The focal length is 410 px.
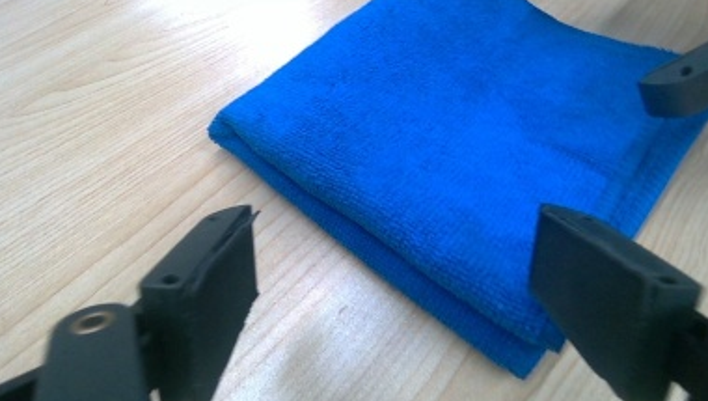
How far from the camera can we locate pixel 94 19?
9.26 inches

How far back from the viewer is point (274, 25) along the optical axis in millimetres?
225

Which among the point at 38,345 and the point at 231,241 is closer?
the point at 231,241

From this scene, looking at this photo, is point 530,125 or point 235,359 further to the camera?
point 530,125

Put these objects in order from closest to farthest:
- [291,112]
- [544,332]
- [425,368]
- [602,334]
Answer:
[602,334]
[544,332]
[425,368]
[291,112]

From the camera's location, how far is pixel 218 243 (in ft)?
0.258

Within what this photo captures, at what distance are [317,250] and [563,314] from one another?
8.8cm

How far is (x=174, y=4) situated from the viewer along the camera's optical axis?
0.240m

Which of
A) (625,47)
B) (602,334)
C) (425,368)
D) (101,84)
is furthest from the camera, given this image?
(101,84)

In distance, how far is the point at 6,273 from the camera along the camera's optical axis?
150mm

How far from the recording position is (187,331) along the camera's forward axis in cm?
6.5

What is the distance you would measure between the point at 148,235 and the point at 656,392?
0.160 metres

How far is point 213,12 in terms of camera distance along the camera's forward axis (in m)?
0.234

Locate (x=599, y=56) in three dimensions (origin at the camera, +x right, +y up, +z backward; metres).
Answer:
(0.106, 0.062, -0.176)

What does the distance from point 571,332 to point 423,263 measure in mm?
52

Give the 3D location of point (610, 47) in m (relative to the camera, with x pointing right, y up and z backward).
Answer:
(0.113, 0.067, -0.178)

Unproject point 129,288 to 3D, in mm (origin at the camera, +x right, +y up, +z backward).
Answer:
(-82, -32, -145)

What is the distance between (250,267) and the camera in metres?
0.092

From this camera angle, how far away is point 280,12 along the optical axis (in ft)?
0.759

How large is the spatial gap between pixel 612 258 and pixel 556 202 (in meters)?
0.063

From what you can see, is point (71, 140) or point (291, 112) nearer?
point (291, 112)

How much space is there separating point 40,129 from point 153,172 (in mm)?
68

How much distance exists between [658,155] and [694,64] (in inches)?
1.62
